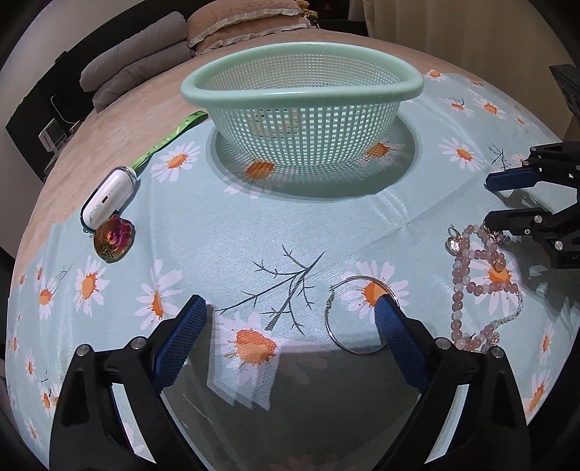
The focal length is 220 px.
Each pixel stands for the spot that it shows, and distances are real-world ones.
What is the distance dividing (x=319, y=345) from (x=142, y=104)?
2.123 feet

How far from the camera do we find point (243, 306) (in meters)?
0.122

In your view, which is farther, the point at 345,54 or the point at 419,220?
the point at 345,54

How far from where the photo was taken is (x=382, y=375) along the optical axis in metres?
0.092

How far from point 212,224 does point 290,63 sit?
22.5cm

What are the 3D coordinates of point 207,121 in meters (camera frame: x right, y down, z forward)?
(-0.101, -0.141, 0.235)

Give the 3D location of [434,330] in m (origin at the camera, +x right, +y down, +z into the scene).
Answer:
(0.082, 0.054, 0.099)

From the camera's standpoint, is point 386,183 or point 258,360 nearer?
point 258,360

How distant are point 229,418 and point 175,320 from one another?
6.2 centimetres

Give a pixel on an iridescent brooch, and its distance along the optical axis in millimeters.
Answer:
(114, 242), 152 millimeters

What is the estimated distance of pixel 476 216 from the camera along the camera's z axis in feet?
0.441

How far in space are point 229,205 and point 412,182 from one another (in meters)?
0.147

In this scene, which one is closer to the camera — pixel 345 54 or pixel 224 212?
pixel 224 212

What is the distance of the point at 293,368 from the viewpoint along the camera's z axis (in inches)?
3.95

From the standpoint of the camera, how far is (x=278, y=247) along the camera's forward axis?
0.462 feet

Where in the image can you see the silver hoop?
(357,315)

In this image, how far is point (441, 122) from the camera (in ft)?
0.666

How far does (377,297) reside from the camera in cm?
11.6

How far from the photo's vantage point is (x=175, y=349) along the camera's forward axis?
0.246 ft
